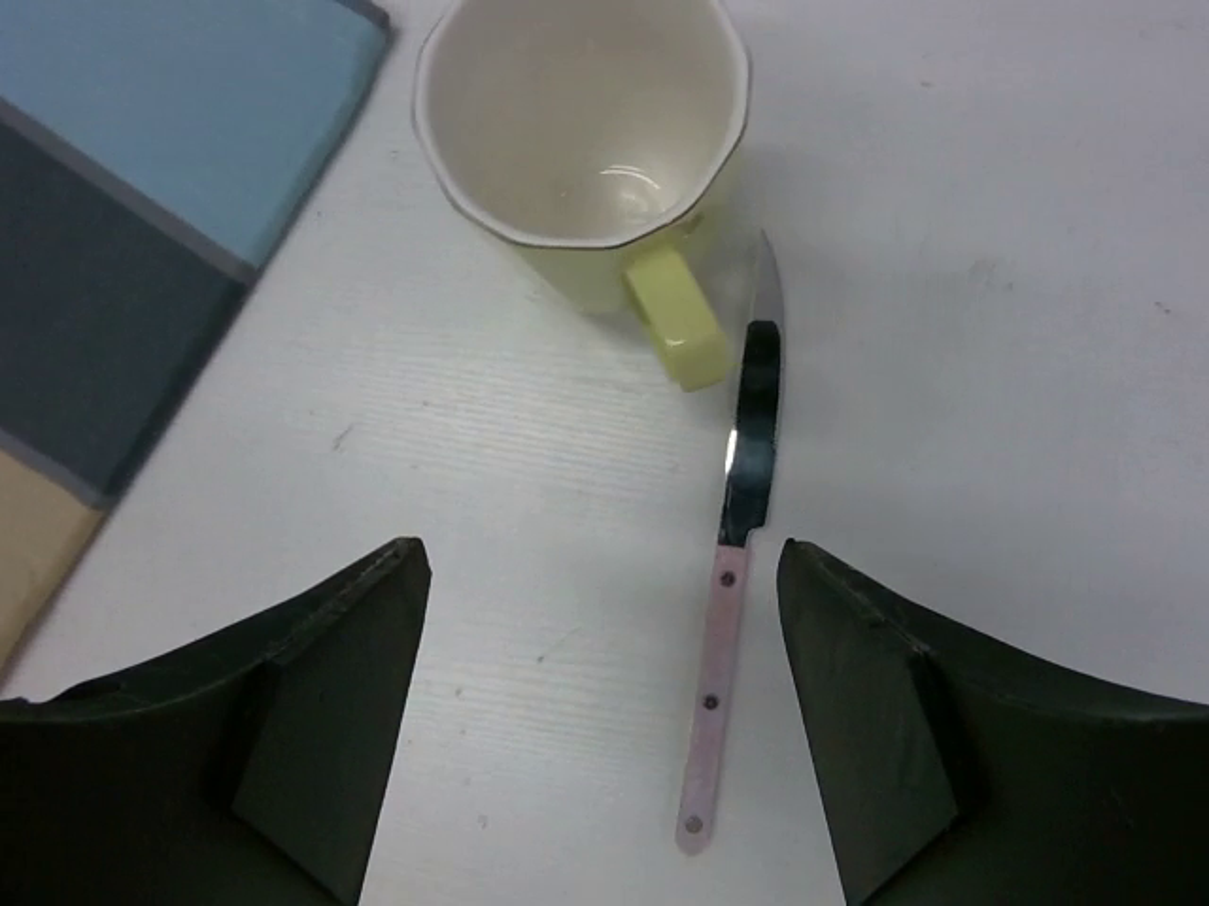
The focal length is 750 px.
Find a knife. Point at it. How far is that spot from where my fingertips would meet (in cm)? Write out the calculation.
Where the fingertips would meet: pixel (598, 554), depth ~ 14.9 cm
Knife: pixel (752, 435), depth ~ 28.0 cm
Ahead = object depth - fingertip depth = 28.0 - 14.9 = 13.1 cm
Right of the fingertips ~ 5.8 cm
Down from the fingertips ~ -2.6 cm
Straight-line distance = sqrt(ahead**2 + right**2 + down**2) = sqrt(13.1**2 + 5.8**2 + (-2.6)**2) = 14.6 cm
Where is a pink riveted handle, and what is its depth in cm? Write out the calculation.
Location: (699, 797)
Edge pixels: (691, 854), (733, 548)
Apparent span = sqrt((733 - 691)**2 + (854 - 548)**2) = 309 px
Physical span ~ 11.6 cm
Distance from the camera = focal length * physical span / apparent span = 750 * 11.6 / 309 = 28.2 cm
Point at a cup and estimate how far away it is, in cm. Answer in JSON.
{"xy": [635, 178], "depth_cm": 28.9}
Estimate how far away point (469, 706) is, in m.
0.288
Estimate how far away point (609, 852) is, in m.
0.280
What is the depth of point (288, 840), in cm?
8.6
